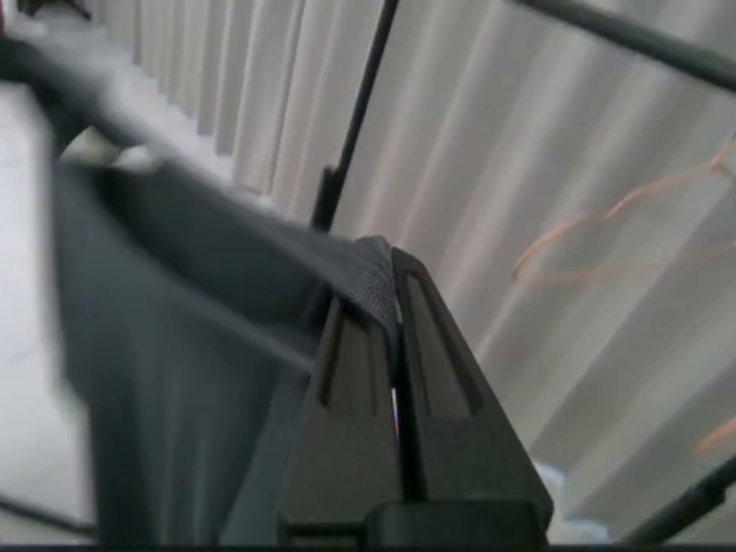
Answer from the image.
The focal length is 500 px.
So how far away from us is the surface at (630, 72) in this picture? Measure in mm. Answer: Its depth is about 1072 millimetres.
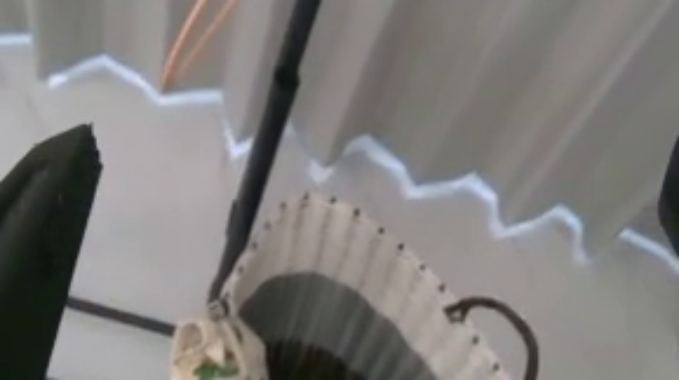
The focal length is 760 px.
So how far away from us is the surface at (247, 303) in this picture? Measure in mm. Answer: Its depth is about 1037 millimetres.
